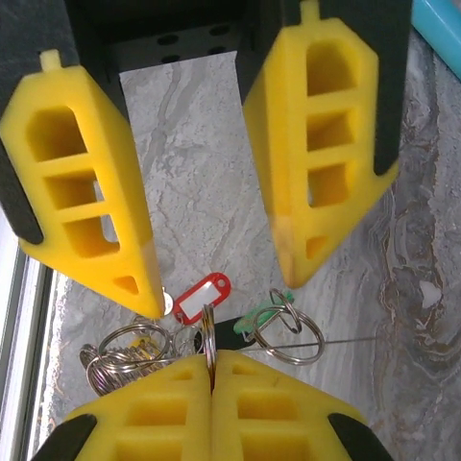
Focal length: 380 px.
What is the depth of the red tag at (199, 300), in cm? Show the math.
True size ≈ 4.8 cm
Opposite edges: (176, 318), (228, 279)
Size in pixels = √((228 − 176)² + (318 − 279)²) = 65 px
Depth = focal length × true size / size in pixels = 380 × 4.8 / 65 = 28.1 cm
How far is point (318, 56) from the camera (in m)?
0.076
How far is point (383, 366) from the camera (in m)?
0.277
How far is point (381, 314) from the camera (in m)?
0.289
